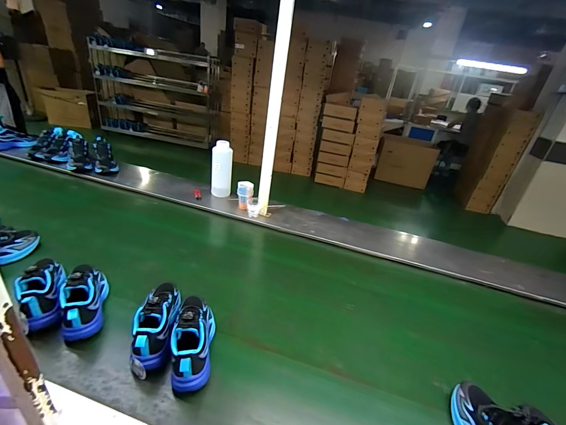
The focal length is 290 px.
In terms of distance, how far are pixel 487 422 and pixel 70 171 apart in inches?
70.82

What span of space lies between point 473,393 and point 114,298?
2.981 ft

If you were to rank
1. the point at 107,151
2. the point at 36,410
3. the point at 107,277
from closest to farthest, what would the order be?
the point at 36,410, the point at 107,277, the point at 107,151

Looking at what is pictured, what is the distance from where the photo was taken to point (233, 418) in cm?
55.5

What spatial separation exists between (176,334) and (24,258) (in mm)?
630

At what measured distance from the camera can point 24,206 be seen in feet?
3.834

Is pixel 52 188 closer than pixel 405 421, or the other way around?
pixel 405 421

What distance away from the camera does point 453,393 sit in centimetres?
64.1

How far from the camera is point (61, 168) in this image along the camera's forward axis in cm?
145.3

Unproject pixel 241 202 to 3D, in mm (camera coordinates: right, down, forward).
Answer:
(-185, -45, 1281)

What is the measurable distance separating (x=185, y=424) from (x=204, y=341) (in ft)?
0.477

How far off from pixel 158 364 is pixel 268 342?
9.55 inches

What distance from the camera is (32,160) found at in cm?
150.1

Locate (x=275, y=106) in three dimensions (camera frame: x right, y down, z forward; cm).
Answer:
(-2.7, -38.9, 106.2)

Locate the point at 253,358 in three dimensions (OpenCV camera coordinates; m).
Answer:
(-0.066, 0.328, 0.641)

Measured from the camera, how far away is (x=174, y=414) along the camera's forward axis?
550mm

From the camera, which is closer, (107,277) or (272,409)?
(272,409)

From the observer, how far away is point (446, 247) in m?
1.306

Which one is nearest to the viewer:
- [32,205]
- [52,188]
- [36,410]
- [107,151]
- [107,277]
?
[36,410]

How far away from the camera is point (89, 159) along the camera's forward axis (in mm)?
1448

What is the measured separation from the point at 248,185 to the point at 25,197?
0.956 meters

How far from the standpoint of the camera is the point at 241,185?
1.309 m

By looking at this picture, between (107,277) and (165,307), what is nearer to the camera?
(165,307)
